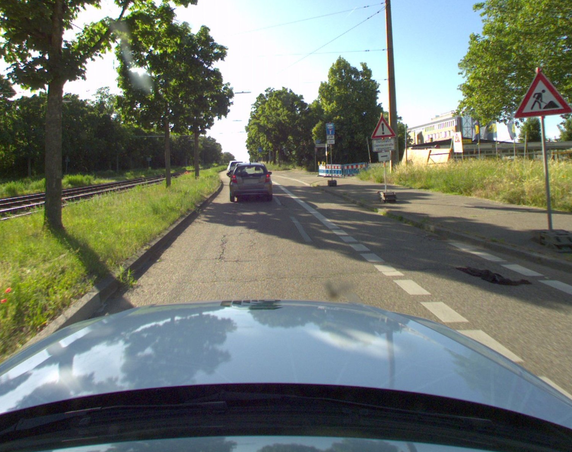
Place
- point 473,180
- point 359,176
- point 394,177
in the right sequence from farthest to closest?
point 359,176
point 394,177
point 473,180

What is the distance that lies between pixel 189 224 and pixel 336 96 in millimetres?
37039

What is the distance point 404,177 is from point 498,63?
13.7 m

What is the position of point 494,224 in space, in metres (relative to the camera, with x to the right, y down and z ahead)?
(4.40, -0.09, 8.54)

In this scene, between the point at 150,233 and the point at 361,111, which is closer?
the point at 150,233

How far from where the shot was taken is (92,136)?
163 ft

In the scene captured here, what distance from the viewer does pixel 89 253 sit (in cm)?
498

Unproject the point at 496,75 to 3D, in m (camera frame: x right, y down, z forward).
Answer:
(13.79, -9.81, 24.69)

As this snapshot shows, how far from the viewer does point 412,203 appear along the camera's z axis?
1231cm

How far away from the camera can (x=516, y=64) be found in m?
24.4

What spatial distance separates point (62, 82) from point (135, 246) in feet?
11.9

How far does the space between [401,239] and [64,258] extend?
596cm

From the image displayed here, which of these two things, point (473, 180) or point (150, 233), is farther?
point (473, 180)

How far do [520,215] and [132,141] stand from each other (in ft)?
240

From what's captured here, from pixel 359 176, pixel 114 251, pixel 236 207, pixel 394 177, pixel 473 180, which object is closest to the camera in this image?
pixel 114 251

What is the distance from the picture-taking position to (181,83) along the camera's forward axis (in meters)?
14.3

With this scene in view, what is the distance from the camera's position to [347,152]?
41945 millimetres

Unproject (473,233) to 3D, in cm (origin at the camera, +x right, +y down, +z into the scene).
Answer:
(357, 9, 772)

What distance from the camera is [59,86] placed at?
6.33 meters

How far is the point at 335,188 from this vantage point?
19.3 m

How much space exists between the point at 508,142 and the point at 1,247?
58513 mm

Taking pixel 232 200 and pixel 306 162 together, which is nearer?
pixel 232 200

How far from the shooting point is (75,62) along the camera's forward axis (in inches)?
254
